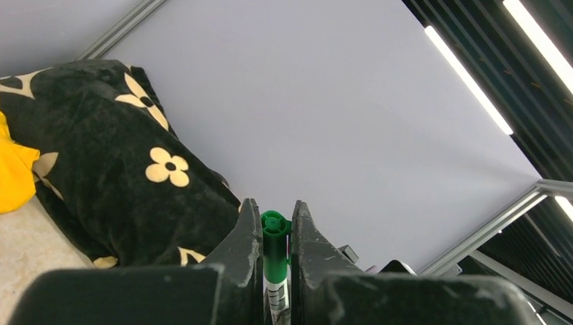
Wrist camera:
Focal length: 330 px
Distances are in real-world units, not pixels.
What's the straight distance from the point at <417, 217> over to the point at <259, 51>?
Answer:
About 61.2 centimeters
What's the distance from my viewpoint to the point at <531, 202>?
Answer:
About 84.7 centimeters
From where the camera sits, does the point at <553, 236> lie nearer than the point at <67, 4>? Reply YES or NO.
Answer:
NO
Find the distance between the point at <531, 202> and the point at <496, 250>.
Answer:
About 433.8 centimeters
